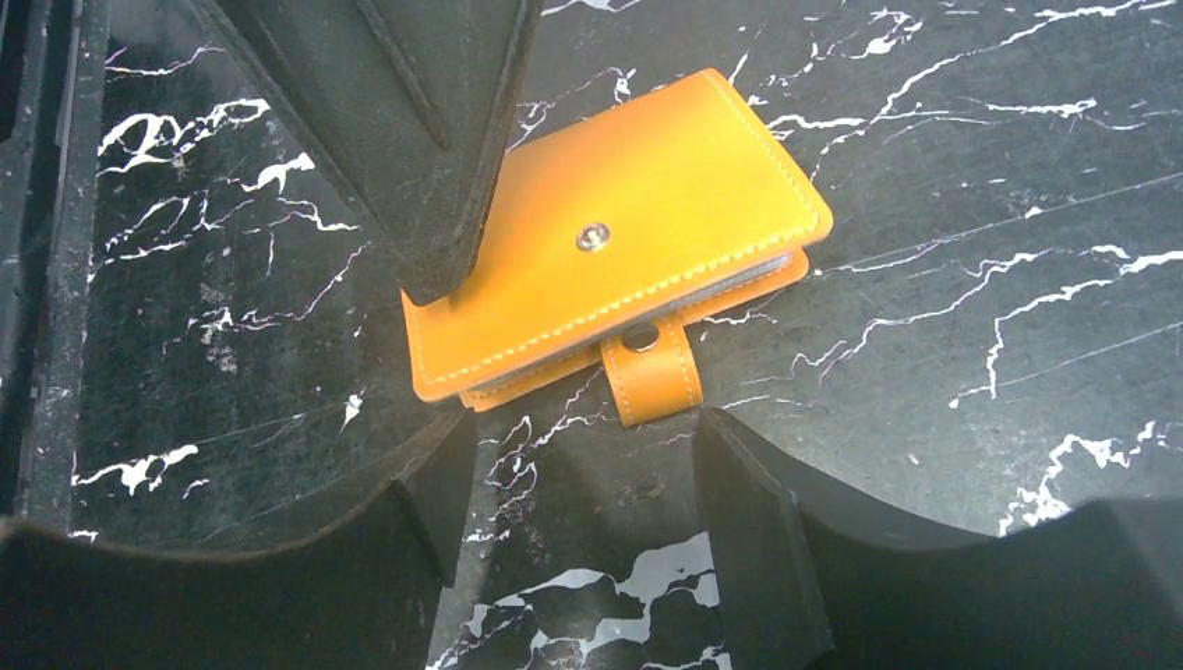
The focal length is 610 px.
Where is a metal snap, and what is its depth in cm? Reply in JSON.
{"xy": [642, 335], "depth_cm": 15.3}
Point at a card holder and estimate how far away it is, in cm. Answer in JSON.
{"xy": [659, 215], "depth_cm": 14.7}
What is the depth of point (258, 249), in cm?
20.7
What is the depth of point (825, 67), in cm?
18.8
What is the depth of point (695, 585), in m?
0.148
